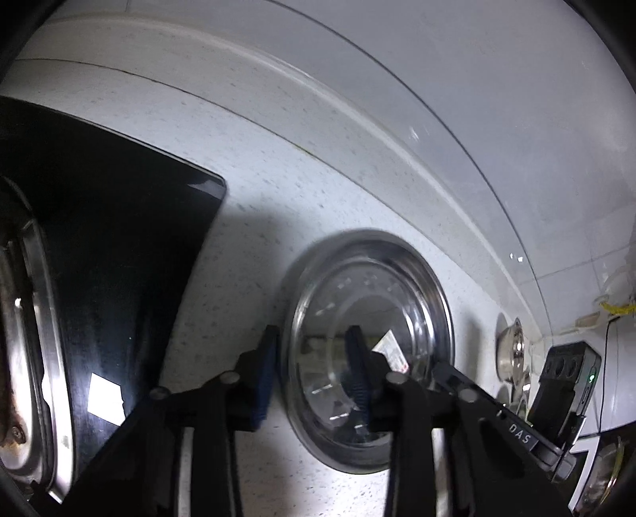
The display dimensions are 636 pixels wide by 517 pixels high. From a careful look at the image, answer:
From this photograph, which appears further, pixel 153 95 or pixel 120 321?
pixel 153 95

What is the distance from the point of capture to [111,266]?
0.260ft

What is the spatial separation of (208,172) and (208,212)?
0.079 ft

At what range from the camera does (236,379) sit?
0.074 metres

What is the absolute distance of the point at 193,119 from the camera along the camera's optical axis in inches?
4.73

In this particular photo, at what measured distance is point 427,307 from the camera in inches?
6.91

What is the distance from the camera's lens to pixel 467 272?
0.263 m

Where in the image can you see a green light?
(592, 378)

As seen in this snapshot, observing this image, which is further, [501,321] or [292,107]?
[501,321]

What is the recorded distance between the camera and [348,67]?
0.117 meters

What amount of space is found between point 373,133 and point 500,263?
23.3 centimetres

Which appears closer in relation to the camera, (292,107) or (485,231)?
(292,107)

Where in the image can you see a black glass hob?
(119, 238)

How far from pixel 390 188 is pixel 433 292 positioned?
89mm

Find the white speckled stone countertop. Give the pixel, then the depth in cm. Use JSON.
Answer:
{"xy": [278, 207], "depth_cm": 13.7}

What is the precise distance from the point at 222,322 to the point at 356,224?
0.110m

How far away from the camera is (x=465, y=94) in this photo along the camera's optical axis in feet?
0.354

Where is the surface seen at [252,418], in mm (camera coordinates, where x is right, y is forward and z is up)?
(-20, 65, -48)

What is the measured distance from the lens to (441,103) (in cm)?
12.1

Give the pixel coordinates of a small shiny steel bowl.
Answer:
[512,350]

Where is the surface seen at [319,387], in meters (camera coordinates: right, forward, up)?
(0.003, 0.124, -0.066)
